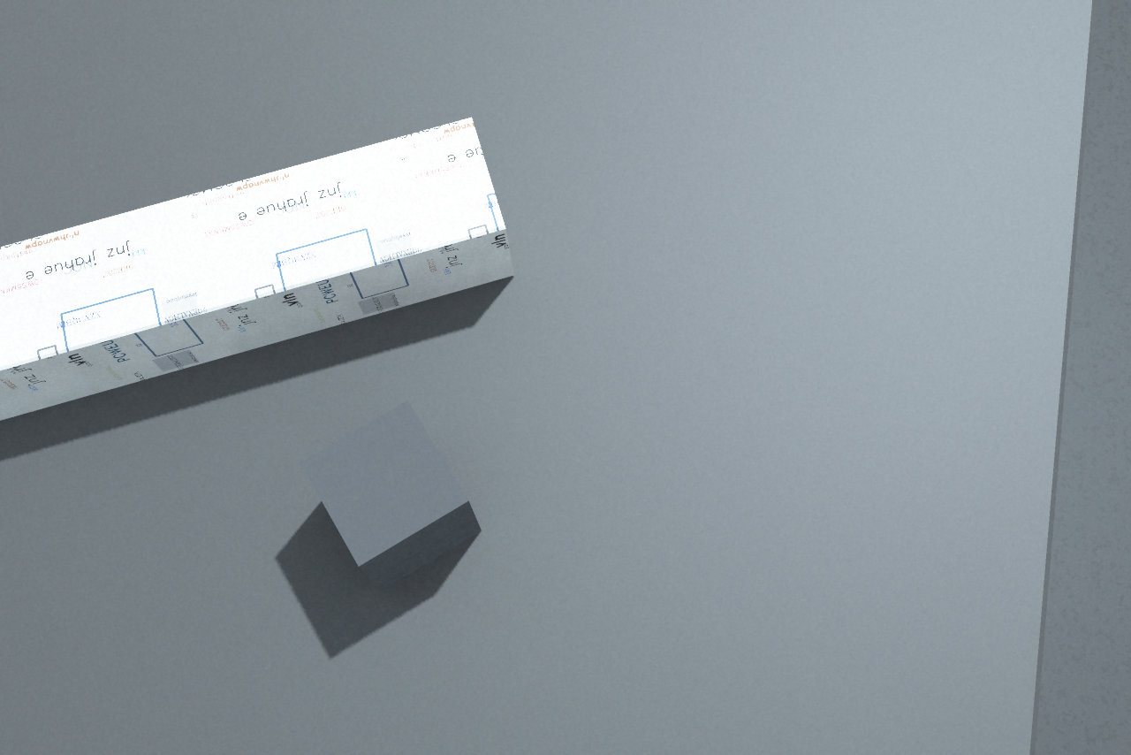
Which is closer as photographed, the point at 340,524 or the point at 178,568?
the point at 340,524

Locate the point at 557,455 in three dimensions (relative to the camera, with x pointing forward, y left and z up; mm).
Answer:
(433, 3, -25)

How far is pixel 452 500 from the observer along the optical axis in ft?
1.28

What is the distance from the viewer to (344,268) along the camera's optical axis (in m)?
0.42

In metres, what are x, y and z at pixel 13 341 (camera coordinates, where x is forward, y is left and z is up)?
(0.415, 0.170, 0.011)

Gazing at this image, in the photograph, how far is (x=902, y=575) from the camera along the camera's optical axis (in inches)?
16.33

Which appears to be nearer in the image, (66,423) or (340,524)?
(340,524)

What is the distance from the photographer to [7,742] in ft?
1.34

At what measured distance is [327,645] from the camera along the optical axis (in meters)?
0.41

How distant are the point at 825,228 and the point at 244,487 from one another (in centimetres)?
21.1

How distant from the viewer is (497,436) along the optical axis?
43.6cm

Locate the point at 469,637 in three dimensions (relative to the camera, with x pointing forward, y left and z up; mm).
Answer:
(414, 29, -80)

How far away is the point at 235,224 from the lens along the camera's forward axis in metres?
0.42

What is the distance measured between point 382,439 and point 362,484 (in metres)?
0.01

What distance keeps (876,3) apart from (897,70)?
29 mm

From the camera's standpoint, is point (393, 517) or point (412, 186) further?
point (412, 186)

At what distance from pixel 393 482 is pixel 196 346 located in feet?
0.30

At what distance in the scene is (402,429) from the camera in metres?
0.40

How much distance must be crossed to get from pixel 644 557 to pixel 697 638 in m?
0.03

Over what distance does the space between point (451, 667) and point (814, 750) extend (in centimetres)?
11.1

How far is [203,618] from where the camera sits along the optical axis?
42.0 centimetres
